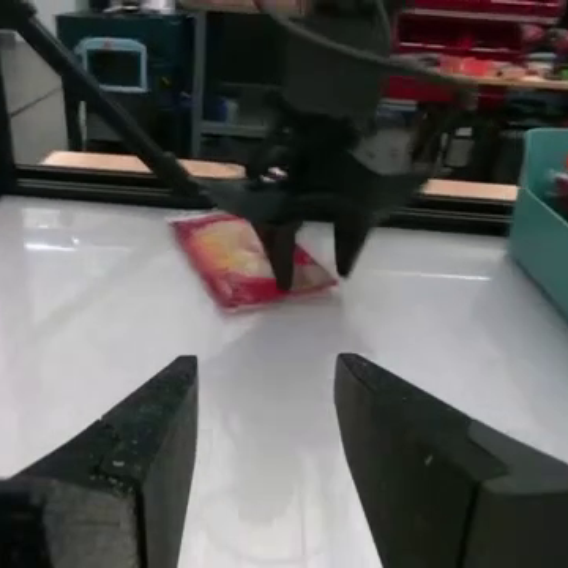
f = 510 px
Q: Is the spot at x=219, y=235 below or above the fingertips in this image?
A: above
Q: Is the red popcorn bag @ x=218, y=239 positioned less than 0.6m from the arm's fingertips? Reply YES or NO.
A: YES
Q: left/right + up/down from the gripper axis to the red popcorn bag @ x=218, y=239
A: left by 0.008m, down by 0.075m
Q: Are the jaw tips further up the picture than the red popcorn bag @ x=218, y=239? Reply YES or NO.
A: NO
